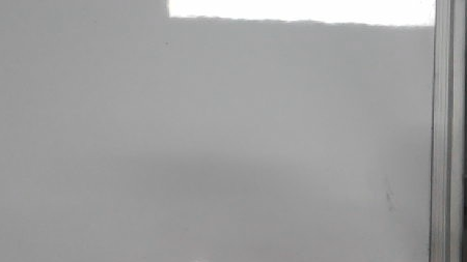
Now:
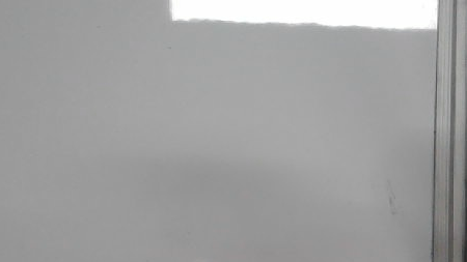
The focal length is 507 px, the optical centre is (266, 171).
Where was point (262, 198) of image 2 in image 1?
[259, 195]
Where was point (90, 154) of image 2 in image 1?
[88, 152]
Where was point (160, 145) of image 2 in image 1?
[157, 143]
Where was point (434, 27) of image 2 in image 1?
[431, 23]
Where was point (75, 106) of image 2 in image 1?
[72, 103]
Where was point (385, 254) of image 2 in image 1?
[383, 251]
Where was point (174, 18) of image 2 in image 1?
[171, 14]
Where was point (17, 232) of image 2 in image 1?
[14, 230]
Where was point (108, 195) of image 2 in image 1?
[106, 192]
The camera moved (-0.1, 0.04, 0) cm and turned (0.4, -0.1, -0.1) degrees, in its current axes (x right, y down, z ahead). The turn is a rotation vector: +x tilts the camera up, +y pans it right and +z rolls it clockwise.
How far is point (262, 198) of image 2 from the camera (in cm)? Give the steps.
Match in image 1: (259, 195)
Lens distortion: small
With the camera's turn undone = (259, 195) rotated by (-0.4, 0.1, 0.1) degrees = (260, 199)
Disparity in x = 260 − 262 = -2 px, too small to triangulate
Depth ≈ 32.2 cm
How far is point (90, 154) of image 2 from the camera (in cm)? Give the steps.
Match in image 1: (88, 152)
Lens distortion: small
With the camera's turn undone = (88, 152) rotated by (-0.4, 0.1, 0.1) degrees = (89, 155)
Disparity in x = 89 − 90 = -1 px, too small to triangulate
Depth ≈ 32.5 cm
